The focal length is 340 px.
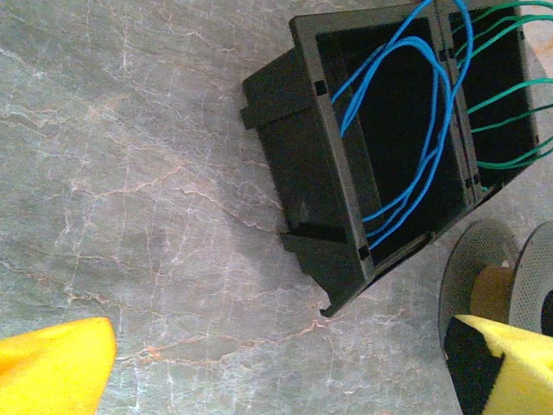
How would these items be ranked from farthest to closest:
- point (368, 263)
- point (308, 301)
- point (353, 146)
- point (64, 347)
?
point (353, 146), point (308, 301), point (368, 263), point (64, 347)

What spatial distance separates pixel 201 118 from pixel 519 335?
195 millimetres

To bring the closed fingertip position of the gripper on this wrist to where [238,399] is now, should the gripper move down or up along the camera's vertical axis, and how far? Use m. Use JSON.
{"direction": "down", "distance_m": 0.097}

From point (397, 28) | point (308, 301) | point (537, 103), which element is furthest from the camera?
point (537, 103)

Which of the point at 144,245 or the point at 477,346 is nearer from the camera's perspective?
the point at 477,346

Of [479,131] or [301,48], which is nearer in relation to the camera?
[301,48]

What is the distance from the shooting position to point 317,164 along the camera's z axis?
196 millimetres

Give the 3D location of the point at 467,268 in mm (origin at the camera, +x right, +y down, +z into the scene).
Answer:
(221, 68, 383)

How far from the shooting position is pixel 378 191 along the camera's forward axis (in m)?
0.30

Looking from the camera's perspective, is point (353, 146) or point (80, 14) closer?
point (80, 14)

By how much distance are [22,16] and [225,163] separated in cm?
12.8

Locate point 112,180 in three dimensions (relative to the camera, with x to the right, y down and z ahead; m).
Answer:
(-0.090, -0.016, 0.190)

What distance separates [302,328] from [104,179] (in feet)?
0.58

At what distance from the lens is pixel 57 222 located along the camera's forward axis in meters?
0.18

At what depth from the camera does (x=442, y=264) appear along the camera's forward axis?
360 millimetres

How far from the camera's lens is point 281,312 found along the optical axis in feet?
0.82

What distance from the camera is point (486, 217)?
40.9 centimetres

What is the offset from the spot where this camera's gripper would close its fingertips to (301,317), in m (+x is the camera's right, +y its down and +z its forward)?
(0.021, 0.049, 0.168)

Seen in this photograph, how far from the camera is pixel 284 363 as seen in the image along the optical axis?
254 millimetres

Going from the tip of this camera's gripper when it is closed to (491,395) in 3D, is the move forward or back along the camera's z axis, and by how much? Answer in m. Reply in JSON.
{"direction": "back", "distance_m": 0.020}

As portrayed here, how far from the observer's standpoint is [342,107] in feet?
0.91

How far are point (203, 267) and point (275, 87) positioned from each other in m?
0.12

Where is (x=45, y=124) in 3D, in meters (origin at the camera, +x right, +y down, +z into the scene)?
(-0.117, -0.043, 0.173)

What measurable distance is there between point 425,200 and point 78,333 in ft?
0.83

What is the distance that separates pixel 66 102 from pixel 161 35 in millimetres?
68

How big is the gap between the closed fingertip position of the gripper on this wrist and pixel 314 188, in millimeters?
125

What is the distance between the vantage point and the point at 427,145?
236 millimetres
